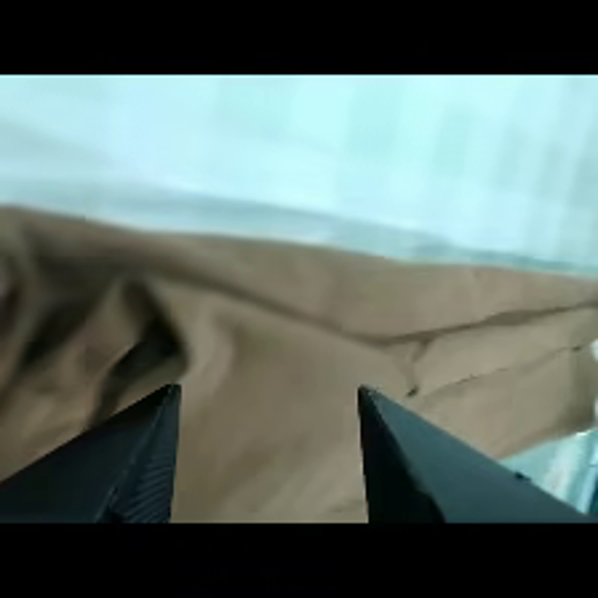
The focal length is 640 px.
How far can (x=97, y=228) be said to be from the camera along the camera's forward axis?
20.3 cm

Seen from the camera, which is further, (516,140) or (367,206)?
(516,140)

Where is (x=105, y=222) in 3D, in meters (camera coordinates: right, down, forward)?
(-0.056, -0.028, 0.206)

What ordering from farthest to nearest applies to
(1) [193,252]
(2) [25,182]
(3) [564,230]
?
1. (3) [564,230]
2. (1) [193,252]
3. (2) [25,182]

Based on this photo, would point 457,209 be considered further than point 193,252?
Yes

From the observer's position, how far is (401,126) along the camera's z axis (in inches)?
12.31

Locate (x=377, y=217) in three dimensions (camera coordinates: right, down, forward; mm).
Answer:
(49, -46, 319)

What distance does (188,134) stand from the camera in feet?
0.725

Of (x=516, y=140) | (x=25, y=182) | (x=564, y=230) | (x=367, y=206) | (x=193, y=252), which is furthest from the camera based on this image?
(x=564, y=230)

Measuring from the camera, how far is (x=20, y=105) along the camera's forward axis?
0.581ft

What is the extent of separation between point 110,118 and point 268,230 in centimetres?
8.6

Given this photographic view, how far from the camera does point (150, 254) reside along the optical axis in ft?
0.720

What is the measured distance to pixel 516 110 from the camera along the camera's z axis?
39.8 centimetres

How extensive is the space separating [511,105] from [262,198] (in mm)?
214

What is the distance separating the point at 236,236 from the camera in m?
0.252

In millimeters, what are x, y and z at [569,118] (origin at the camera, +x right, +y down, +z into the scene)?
(210, -138, 462)

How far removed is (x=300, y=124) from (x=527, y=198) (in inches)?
9.81

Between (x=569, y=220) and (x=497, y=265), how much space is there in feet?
0.452

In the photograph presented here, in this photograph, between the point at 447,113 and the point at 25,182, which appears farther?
the point at 447,113

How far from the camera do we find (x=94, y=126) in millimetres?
195

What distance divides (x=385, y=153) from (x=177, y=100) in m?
0.128

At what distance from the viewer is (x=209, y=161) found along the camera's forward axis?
23.1cm

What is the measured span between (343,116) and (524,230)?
23.5 cm
